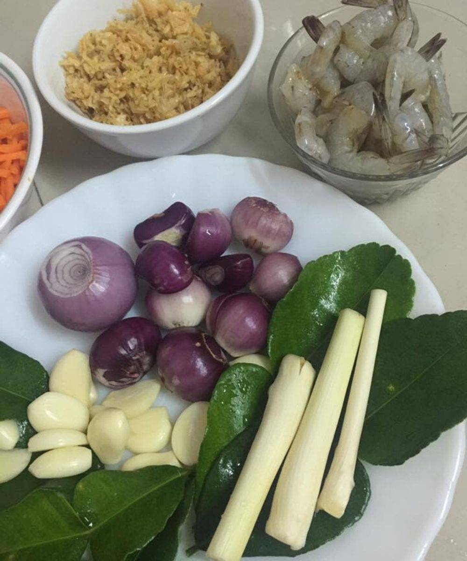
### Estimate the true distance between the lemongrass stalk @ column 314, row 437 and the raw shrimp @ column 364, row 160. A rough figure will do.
approx. 0.15 metres

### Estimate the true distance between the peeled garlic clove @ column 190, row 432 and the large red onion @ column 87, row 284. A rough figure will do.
approx. 0.09 metres

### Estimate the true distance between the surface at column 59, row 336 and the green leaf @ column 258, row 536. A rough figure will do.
approx. 0.15 metres

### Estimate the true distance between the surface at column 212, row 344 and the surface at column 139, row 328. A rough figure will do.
approx. 0.04 metres

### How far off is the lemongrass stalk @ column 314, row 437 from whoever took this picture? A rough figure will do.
approx. 0.41 metres

